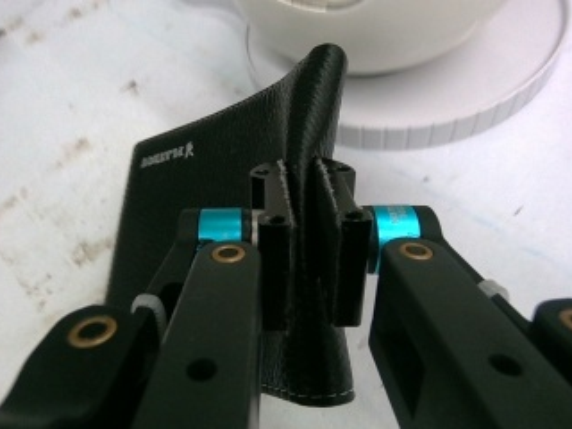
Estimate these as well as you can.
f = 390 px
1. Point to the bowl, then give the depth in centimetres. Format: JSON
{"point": [372, 27], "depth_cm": 14.3}
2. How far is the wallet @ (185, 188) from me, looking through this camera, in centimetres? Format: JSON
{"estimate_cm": 15.0}
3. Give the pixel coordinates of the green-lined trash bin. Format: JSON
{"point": null}
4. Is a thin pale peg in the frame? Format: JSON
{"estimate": false}
